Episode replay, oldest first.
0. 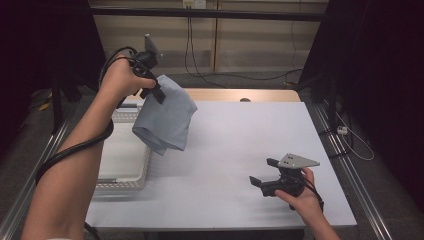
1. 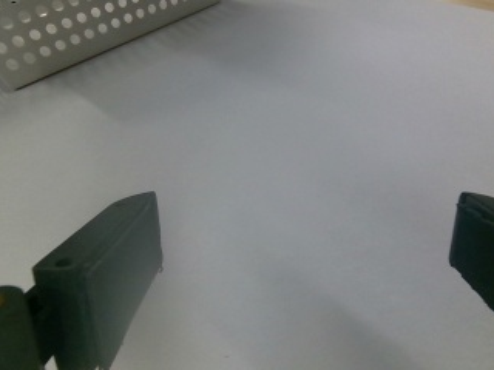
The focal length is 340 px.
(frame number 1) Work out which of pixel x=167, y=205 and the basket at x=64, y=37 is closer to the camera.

pixel x=167, y=205

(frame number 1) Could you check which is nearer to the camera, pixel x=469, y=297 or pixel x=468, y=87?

pixel x=469, y=297

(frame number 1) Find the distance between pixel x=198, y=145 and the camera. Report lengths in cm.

23.8

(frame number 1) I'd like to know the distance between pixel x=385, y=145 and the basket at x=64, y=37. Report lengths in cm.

31.2

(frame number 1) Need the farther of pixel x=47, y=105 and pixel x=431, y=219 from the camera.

pixel x=47, y=105

